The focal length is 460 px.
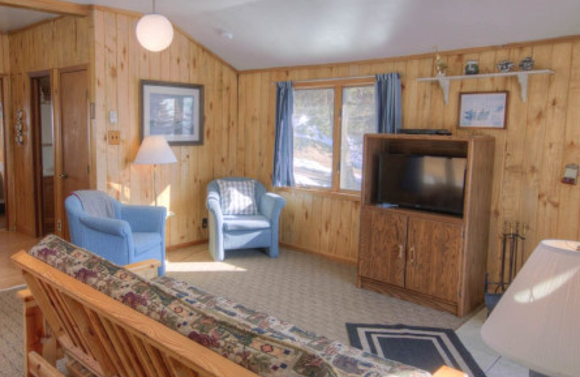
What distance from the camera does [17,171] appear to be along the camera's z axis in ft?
18.7

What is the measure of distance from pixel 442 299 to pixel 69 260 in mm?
2921

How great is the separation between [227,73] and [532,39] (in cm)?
336

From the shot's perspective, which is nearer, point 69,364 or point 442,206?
point 69,364

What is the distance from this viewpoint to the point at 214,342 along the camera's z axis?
4.45ft

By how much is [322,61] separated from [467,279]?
2.59 m

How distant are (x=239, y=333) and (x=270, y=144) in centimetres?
429

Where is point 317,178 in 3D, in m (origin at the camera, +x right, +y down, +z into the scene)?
(0.29, -0.13, 5.28)

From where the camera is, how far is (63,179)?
5014 millimetres

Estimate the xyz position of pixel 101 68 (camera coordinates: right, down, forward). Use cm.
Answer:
(-187, -118, 433)

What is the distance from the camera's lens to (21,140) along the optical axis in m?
5.53

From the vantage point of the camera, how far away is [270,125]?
18.1 ft

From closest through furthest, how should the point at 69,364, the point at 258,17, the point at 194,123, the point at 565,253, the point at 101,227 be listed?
1. the point at 565,253
2. the point at 69,364
3. the point at 101,227
4. the point at 258,17
5. the point at 194,123

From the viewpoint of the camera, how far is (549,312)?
108cm

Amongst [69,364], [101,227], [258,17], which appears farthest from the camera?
[258,17]

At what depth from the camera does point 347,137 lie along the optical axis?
16.4ft

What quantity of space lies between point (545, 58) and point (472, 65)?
0.51 m

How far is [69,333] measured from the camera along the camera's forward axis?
85.0 inches

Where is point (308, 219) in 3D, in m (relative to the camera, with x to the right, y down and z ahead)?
(0.19, 0.35, 5.38)

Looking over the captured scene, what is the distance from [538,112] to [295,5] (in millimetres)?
2158

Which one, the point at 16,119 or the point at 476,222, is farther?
the point at 16,119

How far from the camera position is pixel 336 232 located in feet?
16.8
